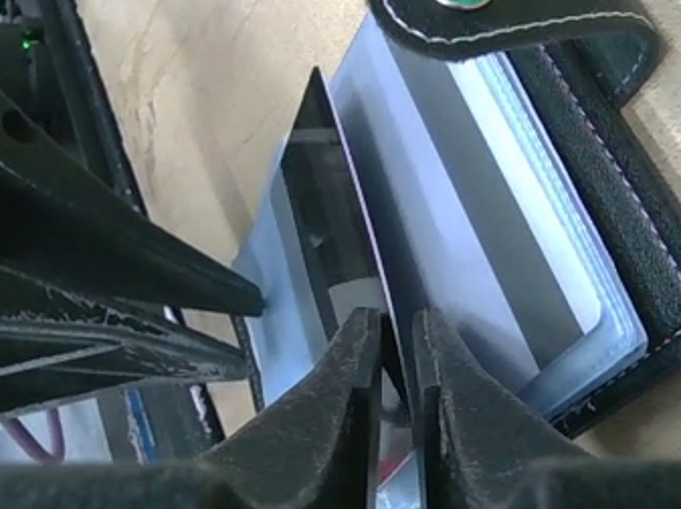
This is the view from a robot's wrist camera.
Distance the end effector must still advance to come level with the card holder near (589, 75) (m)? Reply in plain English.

0.021 m along the approach axis.

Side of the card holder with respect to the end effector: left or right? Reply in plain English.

Right, judging by the image.

